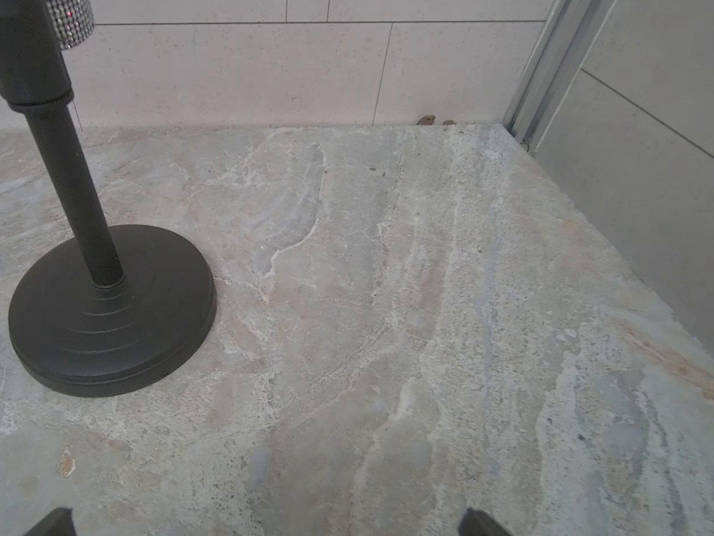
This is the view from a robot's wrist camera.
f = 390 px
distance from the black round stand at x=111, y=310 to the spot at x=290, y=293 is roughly 106 mm
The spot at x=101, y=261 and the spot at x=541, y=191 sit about 340 mm from each other.
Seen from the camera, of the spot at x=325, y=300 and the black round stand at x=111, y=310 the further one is the spot at x=325, y=300.
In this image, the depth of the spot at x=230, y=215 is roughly 286 mm.
